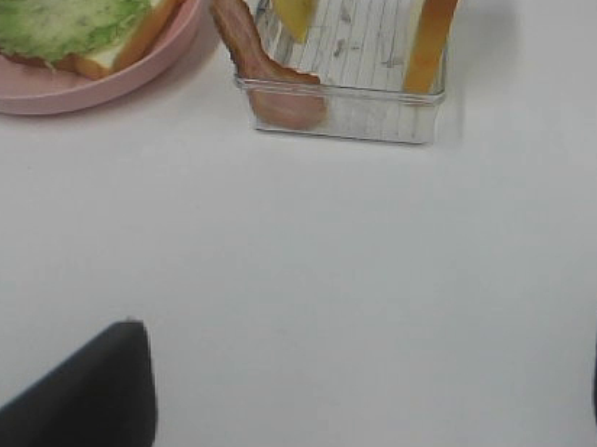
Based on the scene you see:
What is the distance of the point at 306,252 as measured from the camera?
42.5 centimetres

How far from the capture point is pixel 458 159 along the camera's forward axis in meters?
0.460

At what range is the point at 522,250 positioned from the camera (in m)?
0.416

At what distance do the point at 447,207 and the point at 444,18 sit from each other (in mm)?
115

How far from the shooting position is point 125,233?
441 millimetres

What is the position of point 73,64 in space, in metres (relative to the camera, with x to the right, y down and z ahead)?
(-0.153, -0.109, 0.506)

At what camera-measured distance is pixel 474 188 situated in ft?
1.460

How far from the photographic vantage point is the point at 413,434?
358mm

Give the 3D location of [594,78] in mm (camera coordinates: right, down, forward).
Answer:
(211, -103, 497)

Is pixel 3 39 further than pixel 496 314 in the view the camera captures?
Yes

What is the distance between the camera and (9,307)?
0.416m

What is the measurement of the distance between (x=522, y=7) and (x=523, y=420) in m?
0.334

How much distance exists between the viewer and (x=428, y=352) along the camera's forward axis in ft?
1.254

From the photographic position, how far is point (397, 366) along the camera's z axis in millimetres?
379

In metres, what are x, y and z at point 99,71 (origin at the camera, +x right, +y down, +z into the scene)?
(-0.133, -0.103, 0.498)

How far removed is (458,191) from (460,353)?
11.0cm

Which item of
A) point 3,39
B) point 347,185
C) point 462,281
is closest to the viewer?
point 462,281

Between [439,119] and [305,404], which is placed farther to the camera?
[439,119]

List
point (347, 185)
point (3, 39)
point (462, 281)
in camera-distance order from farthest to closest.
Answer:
point (3, 39) > point (347, 185) > point (462, 281)

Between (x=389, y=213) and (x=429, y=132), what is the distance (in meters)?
0.064

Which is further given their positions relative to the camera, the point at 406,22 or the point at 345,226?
the point at 406,22

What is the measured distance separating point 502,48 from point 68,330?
349mm

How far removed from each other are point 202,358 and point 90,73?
22.6 cm
